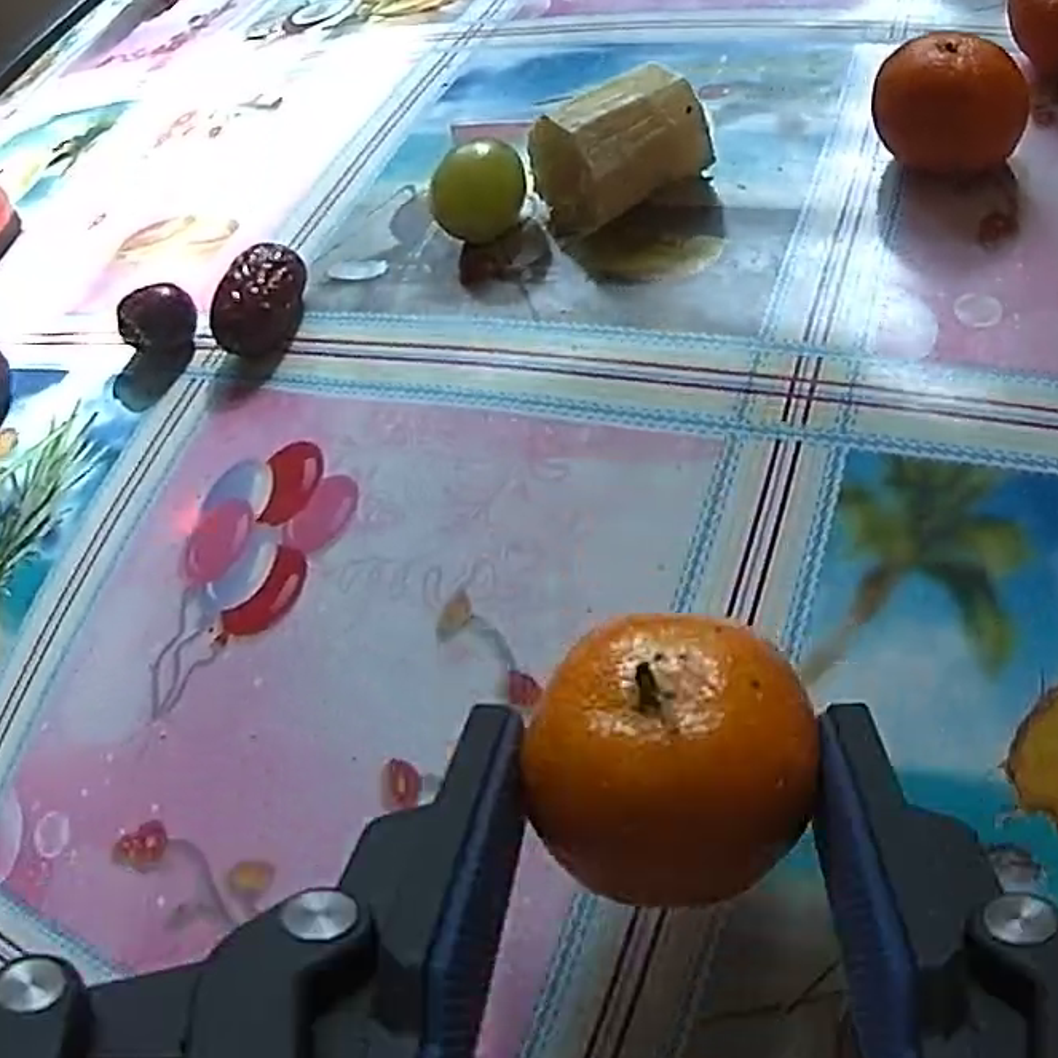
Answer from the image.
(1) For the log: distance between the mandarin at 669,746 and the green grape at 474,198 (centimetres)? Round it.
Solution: 16cm
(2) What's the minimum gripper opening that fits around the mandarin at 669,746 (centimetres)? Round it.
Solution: 3cm
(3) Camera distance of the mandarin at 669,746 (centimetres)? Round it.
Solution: 10cm
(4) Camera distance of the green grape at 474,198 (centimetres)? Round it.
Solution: 22cm
